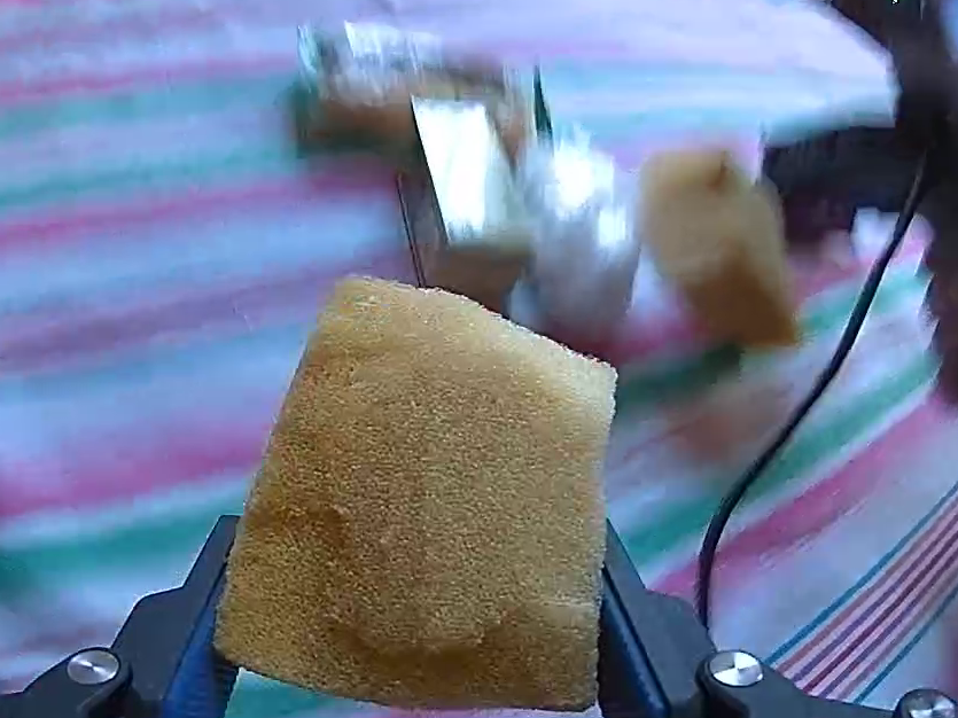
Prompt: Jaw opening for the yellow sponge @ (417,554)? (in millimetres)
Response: 51

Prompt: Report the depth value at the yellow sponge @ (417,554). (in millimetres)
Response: 93

